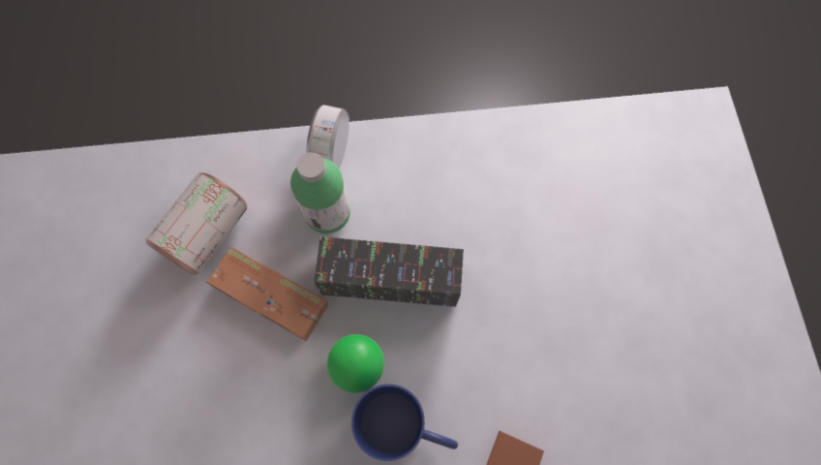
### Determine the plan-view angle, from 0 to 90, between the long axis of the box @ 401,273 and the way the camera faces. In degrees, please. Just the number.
86

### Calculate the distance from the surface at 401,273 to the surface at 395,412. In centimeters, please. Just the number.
16.5

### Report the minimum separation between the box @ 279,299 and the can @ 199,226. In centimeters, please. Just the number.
1.2

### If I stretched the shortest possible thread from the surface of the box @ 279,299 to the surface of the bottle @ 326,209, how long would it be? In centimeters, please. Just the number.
7.5

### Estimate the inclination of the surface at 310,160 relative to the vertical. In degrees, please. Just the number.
90

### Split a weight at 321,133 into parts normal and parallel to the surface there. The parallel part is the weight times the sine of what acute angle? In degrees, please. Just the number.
17

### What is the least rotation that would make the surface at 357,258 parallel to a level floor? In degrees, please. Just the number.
0

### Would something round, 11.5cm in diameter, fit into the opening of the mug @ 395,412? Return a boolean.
False

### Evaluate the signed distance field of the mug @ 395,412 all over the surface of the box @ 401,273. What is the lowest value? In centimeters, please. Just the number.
10.7

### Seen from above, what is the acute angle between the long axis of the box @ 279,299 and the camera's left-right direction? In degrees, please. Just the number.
29

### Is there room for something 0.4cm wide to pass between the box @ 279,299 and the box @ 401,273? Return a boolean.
True

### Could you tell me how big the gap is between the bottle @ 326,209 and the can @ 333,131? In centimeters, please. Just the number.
1.0

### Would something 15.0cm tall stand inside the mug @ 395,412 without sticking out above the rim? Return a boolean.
False

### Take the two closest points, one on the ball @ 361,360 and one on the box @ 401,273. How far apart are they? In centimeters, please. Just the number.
5.1

